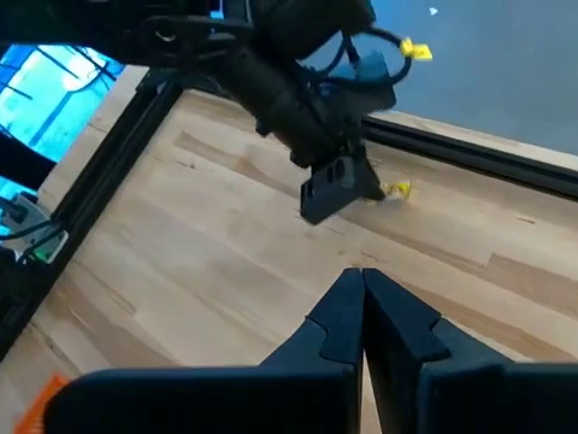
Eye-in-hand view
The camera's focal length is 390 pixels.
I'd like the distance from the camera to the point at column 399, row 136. The point at column 399, row 136 sits about 412 millimeters away.
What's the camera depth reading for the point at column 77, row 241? 607 millimeters.
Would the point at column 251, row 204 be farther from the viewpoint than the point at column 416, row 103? nope
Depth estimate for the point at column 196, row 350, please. Maybe 443 millimeters.
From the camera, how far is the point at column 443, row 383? Looks like 49 millimeters.
